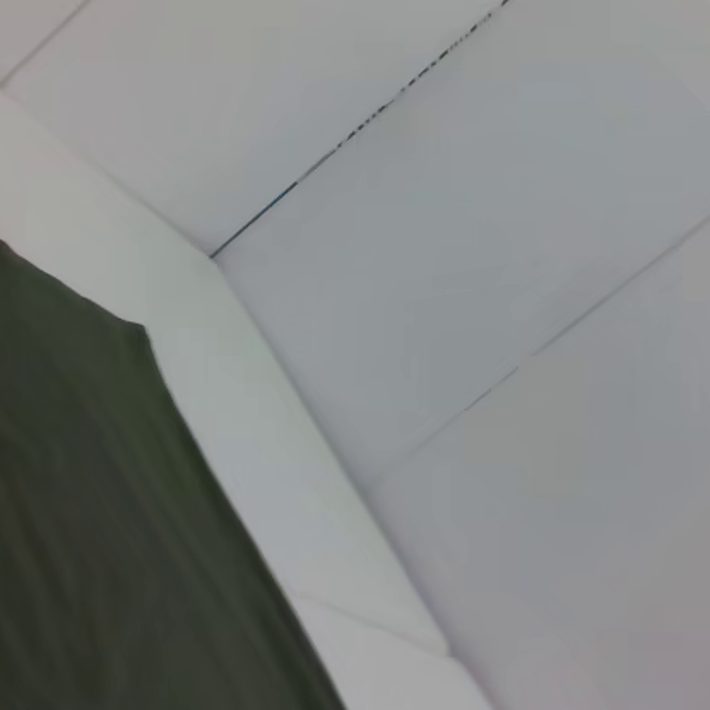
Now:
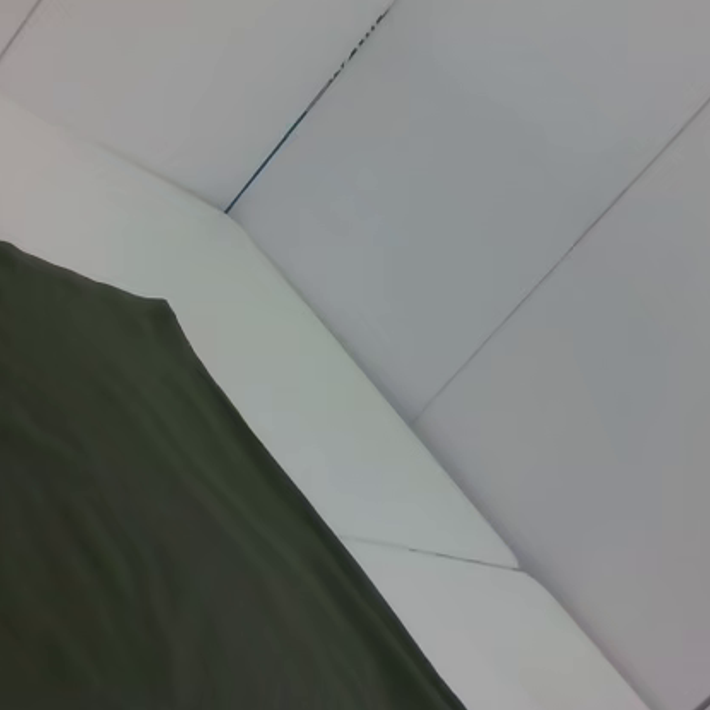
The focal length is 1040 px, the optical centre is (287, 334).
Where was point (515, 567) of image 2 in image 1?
[446, 651]
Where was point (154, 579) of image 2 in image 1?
[99, 590]
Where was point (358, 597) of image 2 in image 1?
[292, 649]
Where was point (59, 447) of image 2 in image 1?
[23, 444]
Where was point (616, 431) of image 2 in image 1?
[562, 532]
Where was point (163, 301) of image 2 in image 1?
[140, 327]
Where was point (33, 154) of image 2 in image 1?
[36, 164]
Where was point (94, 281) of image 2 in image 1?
[79, 294]
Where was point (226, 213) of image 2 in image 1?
[212, 257]
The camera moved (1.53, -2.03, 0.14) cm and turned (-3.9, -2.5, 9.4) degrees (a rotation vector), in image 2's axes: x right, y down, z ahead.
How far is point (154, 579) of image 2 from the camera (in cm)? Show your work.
In image 1: (99, 590)
Lens distortion: small
With the camera's turn undone = (99, 590) rotated by (3.9, 2.5, -9.4) degrees = (185, 538)
Shift in y = 538 − 579 = -41 px
Pixels from centre = 538 − 334 = 204 px
Depth = (focal length × move down − pixels from centre × move ahead) ÷ shift = (1040 × (-2.03) − 204 × 0.14) ÷ (-41) = (-2111.2 − 28.56) ÷ (-41) = -2139.76 ÷ (-41) = 52.2 cm
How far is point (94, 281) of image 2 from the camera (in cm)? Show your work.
In image 1: (79, 294)
Lens distortion: small
With the camera's turn undone = (79, 294) rotated by (3.9, 2.5, -9.4) degrees = (115, 254)
Shift in y = 254 − 281 = -27 px
Pixels from centre = 254 − 334 = -80 px
Depth = (focal length × move down − pixels from centre × move ahead) ÷ shift = (1040 × (-2.03) − (-80) × 0.14) ÷ (-27) = (-2111.2 − (-11.2)) ÷ (-27) = -2100 ÷ (-27) = 77.8 cm
